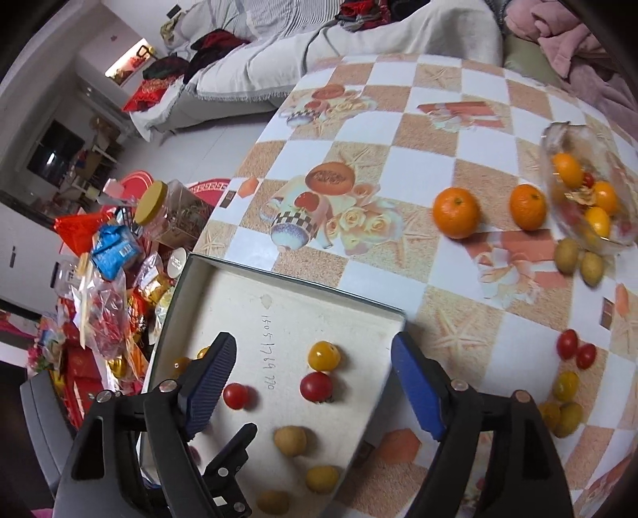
- Judge whether the yellow tomato located at column 324, row 355 lies more than 6.6 cm away from the camera.
a) Yes
b) No
- a
- What's the depth of the surface at column 194, row 379 in this frame?
a) 16.4 cm
b) 7.6 cm
- b
- What's the depth of the surface at column 158, row 163 in this frame?
a) 572.8 cm
b) 327.8 cm
c) 107.4 cm
d) 187.6 cm
- d
- How far off is the table located at column 459, row 255 from whoever took this picture?
a) 7.5 cm
b) 3.4 cm
c) 35.9 cm
d) 16.4 cm
- d
- what is distance of the surface at column 203, row 421 to the camera
a) 7.0 cm
b) 3.3 cm
c) 15.2 cm
d) 1.5 cm
- a
